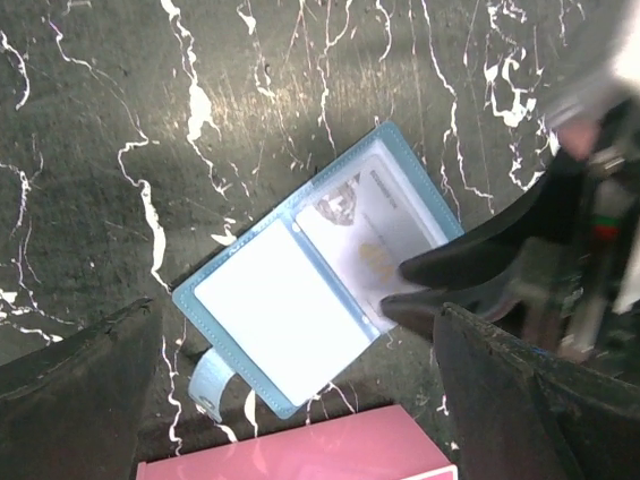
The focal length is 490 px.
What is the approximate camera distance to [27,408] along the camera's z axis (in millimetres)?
76

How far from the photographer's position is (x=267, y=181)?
273 millimetres

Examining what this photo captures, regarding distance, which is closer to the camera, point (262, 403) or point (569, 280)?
point (569, 280)

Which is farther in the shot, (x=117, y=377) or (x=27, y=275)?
(x=27, y=275)

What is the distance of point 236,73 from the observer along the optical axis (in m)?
0.26

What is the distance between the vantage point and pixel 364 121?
0.926 feet

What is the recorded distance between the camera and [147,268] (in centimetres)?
26.3

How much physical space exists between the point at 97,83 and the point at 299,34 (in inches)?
4.21

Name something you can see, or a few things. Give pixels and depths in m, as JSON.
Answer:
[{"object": "pale credit card", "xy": [359, 232], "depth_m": 0.289}]

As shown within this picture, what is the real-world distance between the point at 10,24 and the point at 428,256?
23.0 centimetres

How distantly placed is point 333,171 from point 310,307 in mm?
81

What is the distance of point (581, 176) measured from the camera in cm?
16.8

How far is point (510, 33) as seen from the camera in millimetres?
297

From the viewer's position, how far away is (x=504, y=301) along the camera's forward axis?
0.562 feet

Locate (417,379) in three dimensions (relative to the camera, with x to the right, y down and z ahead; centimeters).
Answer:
(6.4, 9.2, 32.2)

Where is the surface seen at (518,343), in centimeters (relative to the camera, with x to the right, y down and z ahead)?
(4.3, 2.3, 10.7)

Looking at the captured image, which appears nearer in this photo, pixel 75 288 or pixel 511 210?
pixel 511 210

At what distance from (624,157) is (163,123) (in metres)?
0.21
